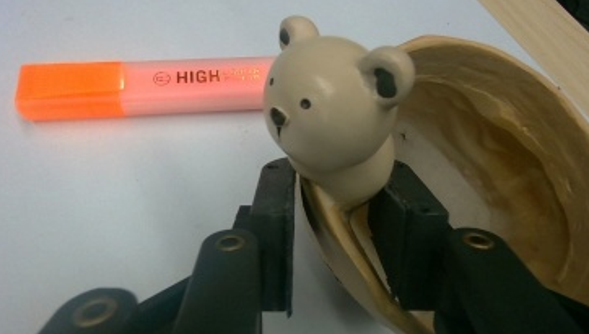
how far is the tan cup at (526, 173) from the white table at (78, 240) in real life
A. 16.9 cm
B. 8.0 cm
A
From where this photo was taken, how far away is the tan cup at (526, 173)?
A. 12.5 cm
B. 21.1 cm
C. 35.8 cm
A
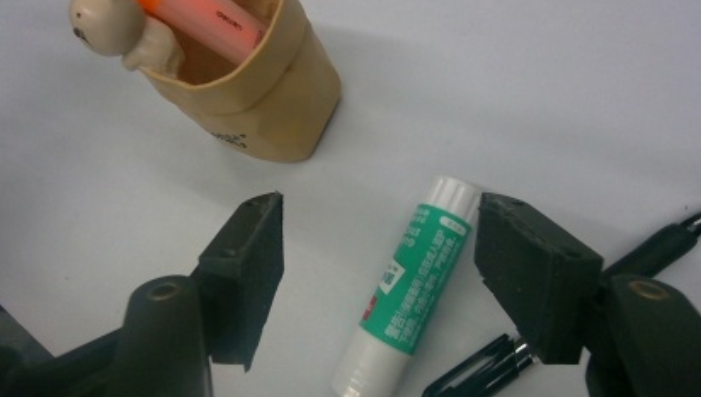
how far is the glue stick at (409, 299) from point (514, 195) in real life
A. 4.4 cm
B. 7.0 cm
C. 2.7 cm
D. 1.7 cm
B
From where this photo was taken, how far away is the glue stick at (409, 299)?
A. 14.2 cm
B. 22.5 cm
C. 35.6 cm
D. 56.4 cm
A
